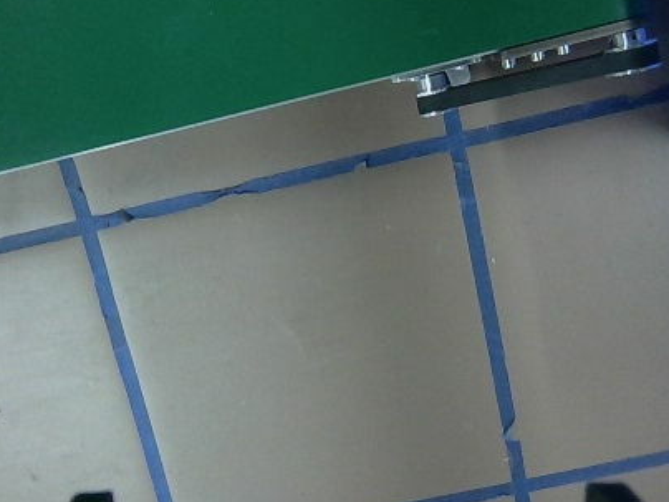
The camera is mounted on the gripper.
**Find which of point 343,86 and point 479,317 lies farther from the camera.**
point 479,317

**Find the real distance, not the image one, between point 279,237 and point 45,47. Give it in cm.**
18.1

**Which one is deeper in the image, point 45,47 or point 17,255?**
point 17,255

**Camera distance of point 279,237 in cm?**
49.0

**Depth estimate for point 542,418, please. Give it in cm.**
52.7

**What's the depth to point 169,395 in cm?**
51.3

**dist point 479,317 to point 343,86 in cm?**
19.2

